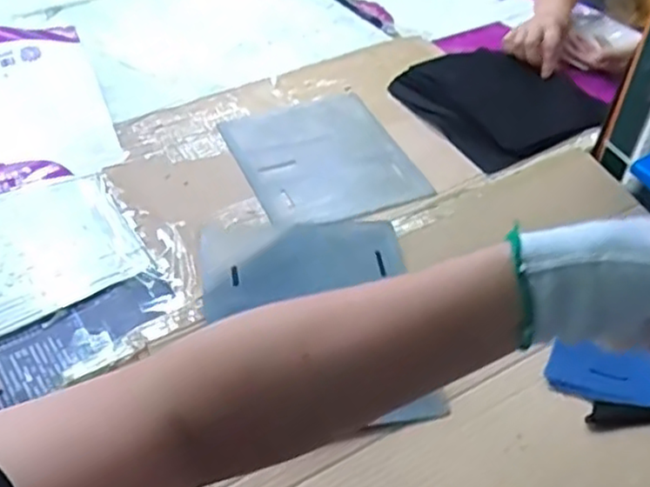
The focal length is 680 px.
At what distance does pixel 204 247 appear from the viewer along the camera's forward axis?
70.5 centimetres

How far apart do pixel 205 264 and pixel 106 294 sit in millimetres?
102

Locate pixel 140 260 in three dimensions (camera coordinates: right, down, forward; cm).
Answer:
(-19.2, 1.8, 71.6)

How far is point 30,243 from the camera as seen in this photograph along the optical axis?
2.321ft

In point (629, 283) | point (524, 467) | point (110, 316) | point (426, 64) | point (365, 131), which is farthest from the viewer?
point (426, 64)

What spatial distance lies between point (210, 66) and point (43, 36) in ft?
0.803

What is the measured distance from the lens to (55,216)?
73.6cm

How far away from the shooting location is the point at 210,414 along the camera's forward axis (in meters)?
0.325

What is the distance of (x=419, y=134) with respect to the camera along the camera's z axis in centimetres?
86.0

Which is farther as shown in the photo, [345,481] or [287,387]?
[345,481]

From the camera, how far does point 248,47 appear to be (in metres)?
1.048

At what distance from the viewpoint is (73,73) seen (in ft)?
3.354

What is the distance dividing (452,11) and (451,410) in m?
0.860

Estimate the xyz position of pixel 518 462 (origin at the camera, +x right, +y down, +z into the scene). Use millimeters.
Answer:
(153, 173, 538)

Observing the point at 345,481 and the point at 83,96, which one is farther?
the point at 83,96

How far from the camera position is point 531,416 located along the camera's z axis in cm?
57.0

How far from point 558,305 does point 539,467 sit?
0.261 m

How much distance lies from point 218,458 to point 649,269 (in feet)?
0.726

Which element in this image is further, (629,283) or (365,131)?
(365,131)

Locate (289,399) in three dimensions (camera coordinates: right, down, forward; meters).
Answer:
(-0.017, 0.076, 0.334)

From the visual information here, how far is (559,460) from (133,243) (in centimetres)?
46.5

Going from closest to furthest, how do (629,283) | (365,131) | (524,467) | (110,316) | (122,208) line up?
(629,283)
(524,467)
(110,316)
(122,208)
(365,131)

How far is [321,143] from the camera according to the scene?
858 mm
